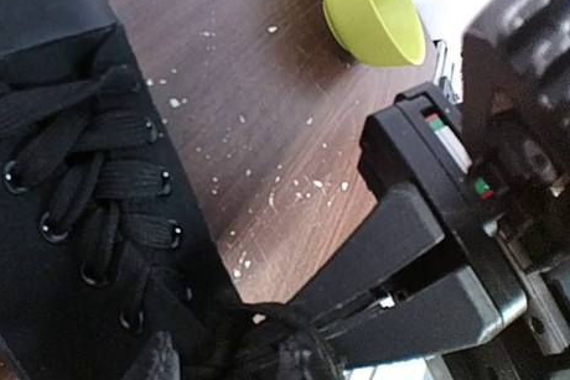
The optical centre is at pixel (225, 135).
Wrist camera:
Estimate the black shoe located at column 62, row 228's position minus the fingertip point, component-wise along the camera axes x right, y down, z forward, in inches. (-1.7, -1.1, 0.3)
